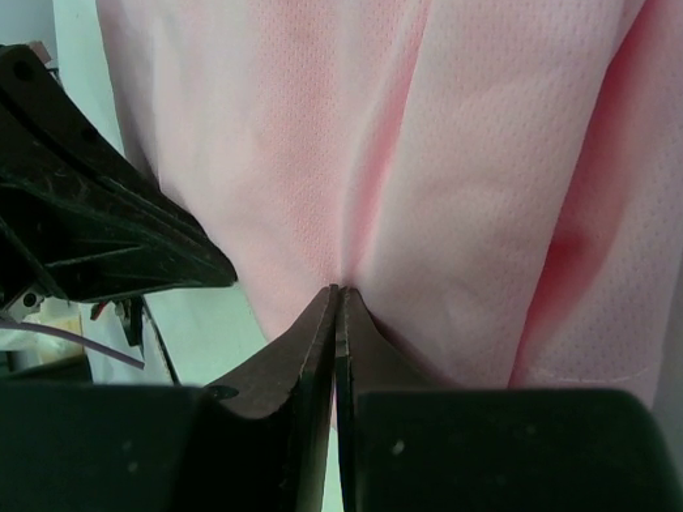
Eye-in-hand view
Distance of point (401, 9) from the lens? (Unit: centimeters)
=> 11
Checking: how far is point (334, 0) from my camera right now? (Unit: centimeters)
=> 12
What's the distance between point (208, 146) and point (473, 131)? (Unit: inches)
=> 5
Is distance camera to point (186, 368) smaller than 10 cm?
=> No.
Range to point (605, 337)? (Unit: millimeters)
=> 83
